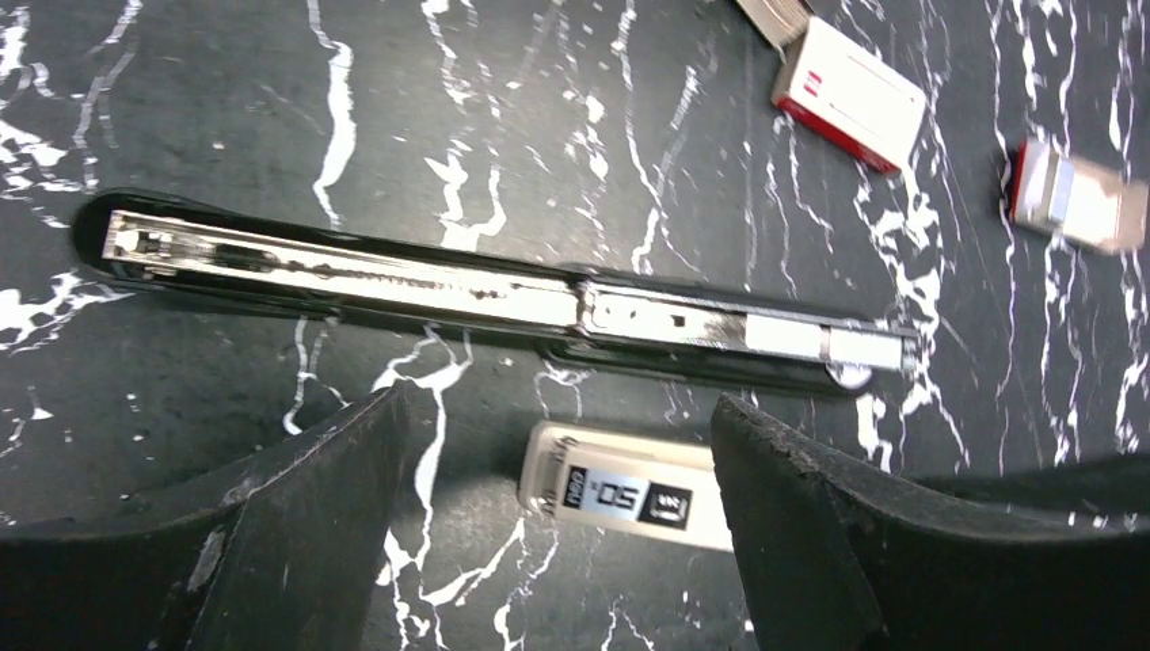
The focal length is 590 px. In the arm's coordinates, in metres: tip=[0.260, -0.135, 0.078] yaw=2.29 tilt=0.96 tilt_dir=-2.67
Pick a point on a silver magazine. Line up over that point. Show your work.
Silver magazine: pixel (502, 299)
Spot straight below the gripper: (495, 387)
Offset right in the picture: about -0.003 m
Offset up in the picture: about 0.030 m
Picture right, in the arm's axes = (cos(yaw), sin(yaw)) = (cos(2.29), sin(2.29)) = (-0.659, 0.752)
Picture up, in the arm's axes = (-sin(yaw), cos(yaw)) = (-0.752, -0.659)
Move = offset right * picture right + offset up * picture up = -0.003 * (-0.659, 0.752) + 0.030 * (-0.752, -0.659) = (-0.021, -0.022) m
Goal = tip + move = (0.260, -0.135) + (-0.021, -0.022) = (0.239, -0.157) m
Distance to move = sqrt((-0.021)^2 + (-0.022)^2) = 0.030 m
Already lined up (within 0.02 m)? 0.030 >= 0.02, so no
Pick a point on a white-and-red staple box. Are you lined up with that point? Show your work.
White-and-red staple box: pixel (848, 94)
Spot straight below the gripper: (495, 387)
Offset right in the picture: about 0.149 m
Offset up in the picture: about 0.125 m
Picture right, in the arm's axes = (cos(yaw), sin(yaw)) = (cos(2.29), sin(2.29)) = (-0.659, 0.752)
Picture up, in the arm's axes = (-sin(yaw), cos(yaw)) = (-0.752, -0.659)
Move = offset right * picture right + offset up * picture up = 0.149 * (-0.659, 0.752) + 0.125 * (-0.752, -0.659) = (-0.192, 0.030) m
Goal = tip + move = (0.260, -0.135) + (-0.192, 0.030) = (0.068, -0.105) m
Distance to move = sqrt((-0.192)^2 + 0.030^2) = 0.194 m
Lined up (within 0.02 m)? 0.194 >= 0.02, so no
